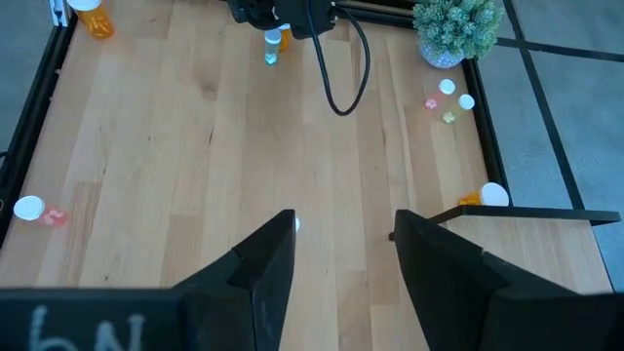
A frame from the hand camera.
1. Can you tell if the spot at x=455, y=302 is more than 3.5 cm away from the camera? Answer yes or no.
Yes.
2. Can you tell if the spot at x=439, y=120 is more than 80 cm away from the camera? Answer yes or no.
No.
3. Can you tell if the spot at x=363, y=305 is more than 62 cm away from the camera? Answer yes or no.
No.
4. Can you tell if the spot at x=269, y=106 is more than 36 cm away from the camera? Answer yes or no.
Yes.
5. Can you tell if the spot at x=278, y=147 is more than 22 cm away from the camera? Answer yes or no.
Yes.
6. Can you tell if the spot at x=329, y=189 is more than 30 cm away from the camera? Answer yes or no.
Yes.
